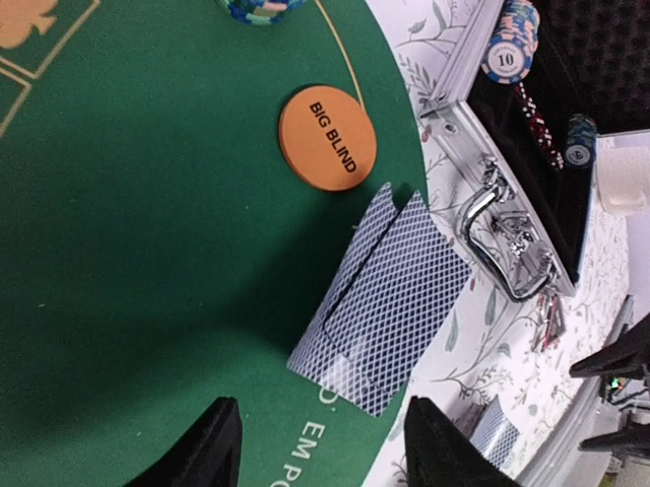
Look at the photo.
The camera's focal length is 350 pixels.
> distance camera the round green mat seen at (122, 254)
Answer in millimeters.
106 mm, roughly.
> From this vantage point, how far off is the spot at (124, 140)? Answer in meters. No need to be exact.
Roughly 0.11 m from the viewpoint.
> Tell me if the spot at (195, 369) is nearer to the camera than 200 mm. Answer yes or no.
Yes
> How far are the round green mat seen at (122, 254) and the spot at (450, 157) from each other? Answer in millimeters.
roughly 179 mm
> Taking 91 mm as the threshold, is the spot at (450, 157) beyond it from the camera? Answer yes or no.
Yes
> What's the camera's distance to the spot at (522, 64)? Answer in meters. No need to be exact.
Close to 0.20 m.
